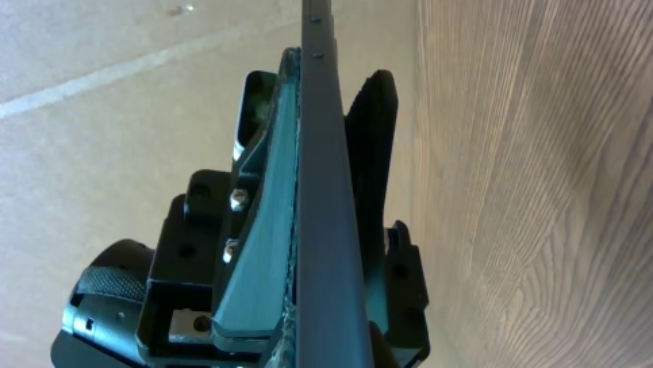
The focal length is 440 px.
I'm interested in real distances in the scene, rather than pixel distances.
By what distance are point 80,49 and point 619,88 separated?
420 mm

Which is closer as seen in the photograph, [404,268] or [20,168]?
[404,268]

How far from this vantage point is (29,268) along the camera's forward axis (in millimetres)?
584

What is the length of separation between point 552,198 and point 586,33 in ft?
0.509

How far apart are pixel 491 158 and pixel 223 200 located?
34.9 cm

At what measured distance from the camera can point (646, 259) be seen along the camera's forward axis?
29.2cm

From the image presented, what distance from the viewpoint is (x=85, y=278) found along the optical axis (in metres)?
0.218

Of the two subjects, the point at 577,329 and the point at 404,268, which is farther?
the point at 577,329

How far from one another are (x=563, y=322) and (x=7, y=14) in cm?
57.1

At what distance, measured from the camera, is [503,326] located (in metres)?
0.608

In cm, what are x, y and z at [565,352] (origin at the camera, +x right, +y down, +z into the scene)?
(25.9, 18.2, 46.0)

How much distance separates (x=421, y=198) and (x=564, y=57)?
44.7 centimetres

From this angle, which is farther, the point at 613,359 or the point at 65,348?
the point at 613,359

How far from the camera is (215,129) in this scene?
0.508 m

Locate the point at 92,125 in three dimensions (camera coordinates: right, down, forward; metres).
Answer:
(-0.235, -0.059, 0.452)

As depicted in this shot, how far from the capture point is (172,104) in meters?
0.465

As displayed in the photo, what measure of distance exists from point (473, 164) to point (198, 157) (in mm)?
322

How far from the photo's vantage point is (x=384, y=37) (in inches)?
19.07

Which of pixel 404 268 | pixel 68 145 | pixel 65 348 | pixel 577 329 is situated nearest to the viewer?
pixel 404 268

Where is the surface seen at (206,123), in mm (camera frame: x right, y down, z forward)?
(-134, -67, 497)

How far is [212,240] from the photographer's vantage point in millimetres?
164

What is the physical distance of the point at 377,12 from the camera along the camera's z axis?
1.499ft

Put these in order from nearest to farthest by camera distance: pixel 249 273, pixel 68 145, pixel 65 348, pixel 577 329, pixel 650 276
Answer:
pixel 249 273 < pixel 65 348 < pixel 650 276 < pixel 577 329 < pixel 68 145
